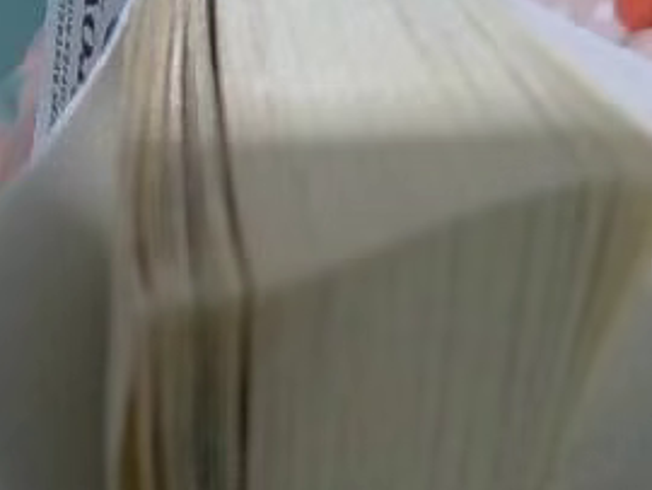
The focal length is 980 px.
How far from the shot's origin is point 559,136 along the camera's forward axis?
64 millimetres

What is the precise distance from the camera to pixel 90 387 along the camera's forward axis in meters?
0.063

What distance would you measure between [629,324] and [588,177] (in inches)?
0.48

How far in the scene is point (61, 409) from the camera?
6.3cm

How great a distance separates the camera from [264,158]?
0.061 metres

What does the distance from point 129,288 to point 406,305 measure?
16mm

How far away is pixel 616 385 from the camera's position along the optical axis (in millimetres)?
68

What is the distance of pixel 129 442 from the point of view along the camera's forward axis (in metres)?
0.057

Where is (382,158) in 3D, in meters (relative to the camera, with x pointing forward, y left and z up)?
(0.062, -0.003, 0.005)

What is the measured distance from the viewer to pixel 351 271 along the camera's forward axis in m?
0.057

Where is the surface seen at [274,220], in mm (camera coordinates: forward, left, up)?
(58, 3, 1)

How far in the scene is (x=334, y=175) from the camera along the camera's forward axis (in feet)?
0.200

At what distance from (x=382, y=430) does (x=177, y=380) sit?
0.042 ft

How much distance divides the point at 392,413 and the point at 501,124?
0.064ft

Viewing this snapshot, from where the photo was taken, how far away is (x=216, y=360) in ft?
0.184

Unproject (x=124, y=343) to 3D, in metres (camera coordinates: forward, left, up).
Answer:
(0.057, 0.012, -0.006)
